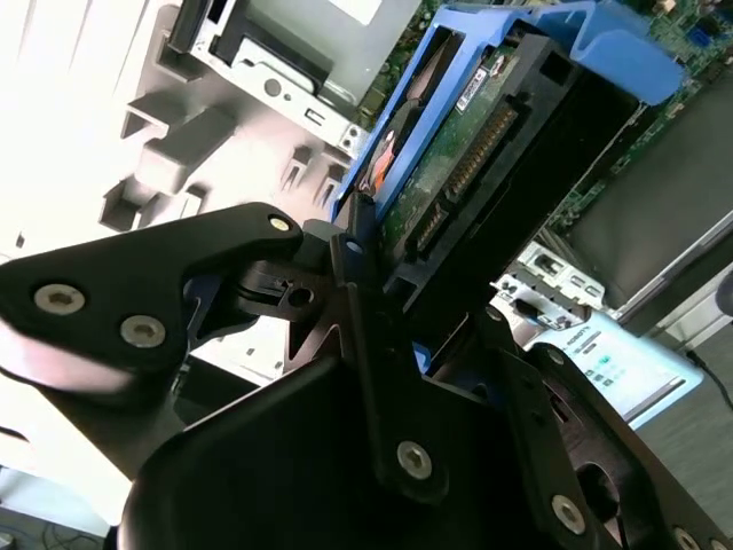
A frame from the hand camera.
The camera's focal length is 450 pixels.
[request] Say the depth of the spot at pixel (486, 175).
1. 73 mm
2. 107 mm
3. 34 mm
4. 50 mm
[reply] 2
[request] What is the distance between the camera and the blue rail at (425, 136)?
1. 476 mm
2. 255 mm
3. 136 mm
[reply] 3
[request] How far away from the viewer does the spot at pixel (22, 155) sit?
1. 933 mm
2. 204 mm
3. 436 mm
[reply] 3
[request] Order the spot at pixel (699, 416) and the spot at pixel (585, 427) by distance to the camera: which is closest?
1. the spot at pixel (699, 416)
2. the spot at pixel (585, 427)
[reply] 2
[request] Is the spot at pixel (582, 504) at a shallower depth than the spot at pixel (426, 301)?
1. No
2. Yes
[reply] 2
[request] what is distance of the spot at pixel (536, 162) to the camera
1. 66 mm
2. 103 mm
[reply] 2
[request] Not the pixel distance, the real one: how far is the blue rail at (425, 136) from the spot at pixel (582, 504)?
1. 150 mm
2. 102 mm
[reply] 2
